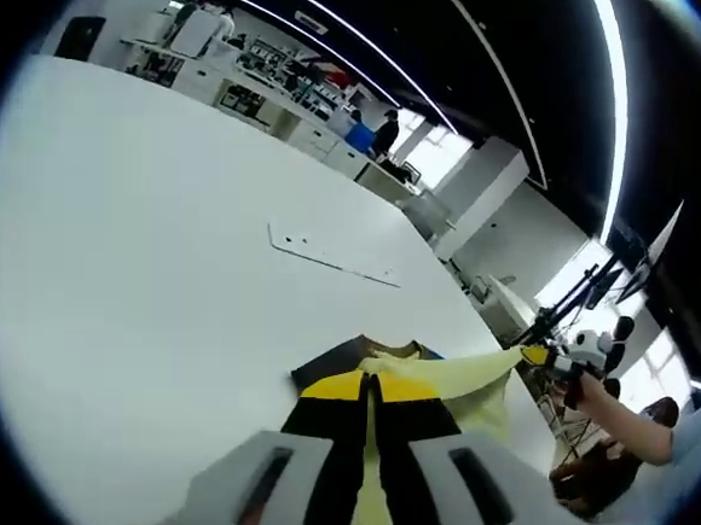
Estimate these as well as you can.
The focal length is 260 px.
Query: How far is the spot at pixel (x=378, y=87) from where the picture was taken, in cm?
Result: ~539.9 centimeters
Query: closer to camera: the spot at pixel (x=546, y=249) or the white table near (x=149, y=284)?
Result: The white table near (x=149, y=284)
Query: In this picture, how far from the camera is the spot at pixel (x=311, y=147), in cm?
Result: ~208.0 centimeters
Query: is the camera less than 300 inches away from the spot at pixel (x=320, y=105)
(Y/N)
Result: Y
